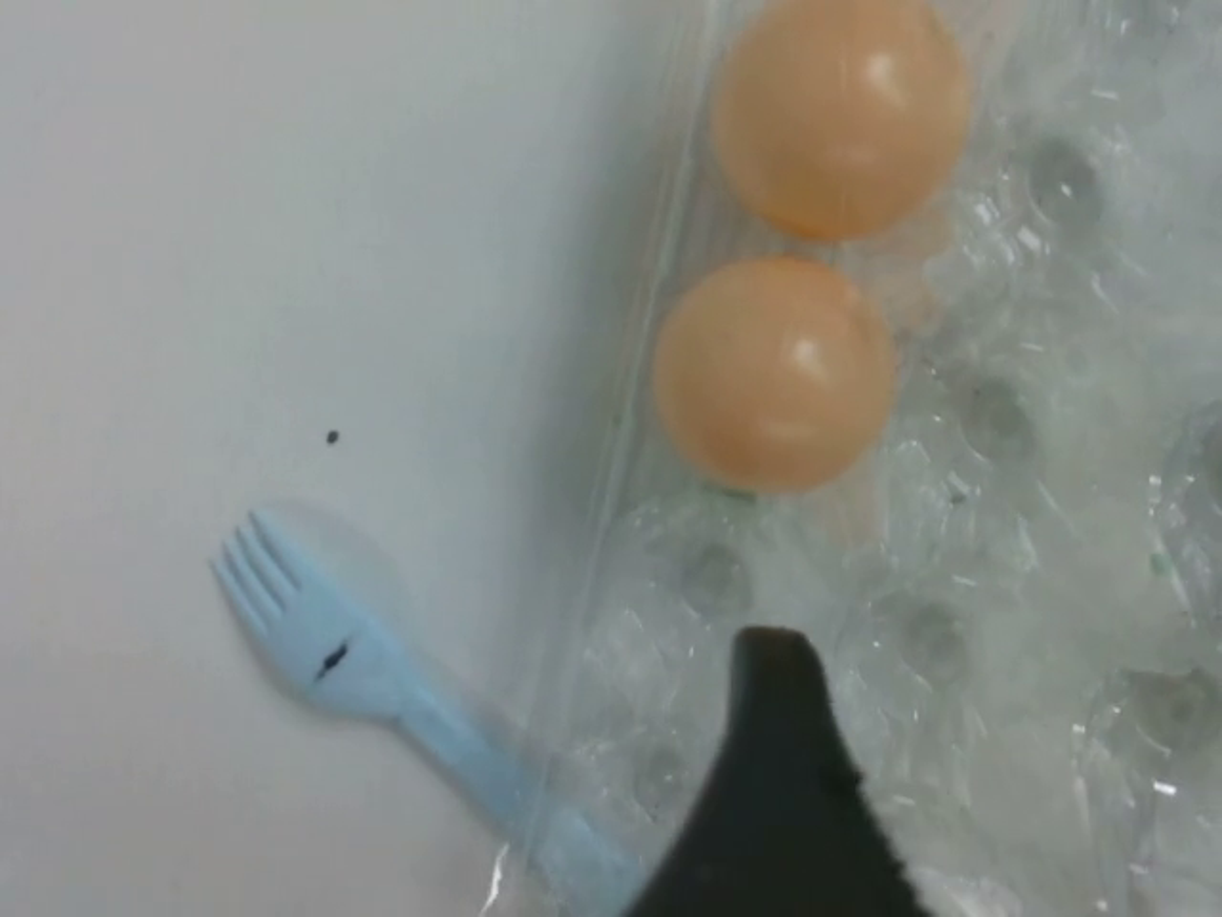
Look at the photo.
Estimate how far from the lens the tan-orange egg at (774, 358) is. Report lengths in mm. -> 194
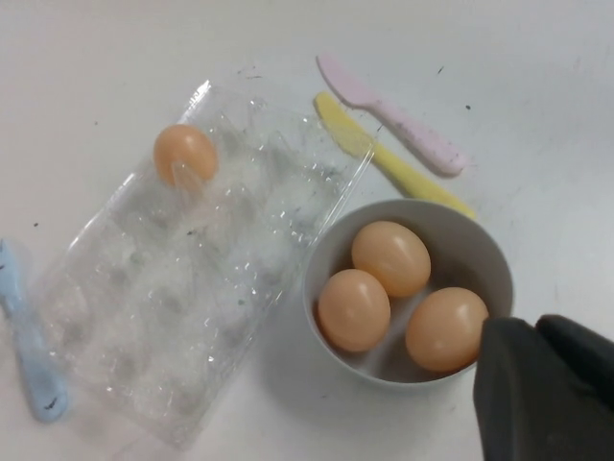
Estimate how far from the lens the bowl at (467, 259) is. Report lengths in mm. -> 367
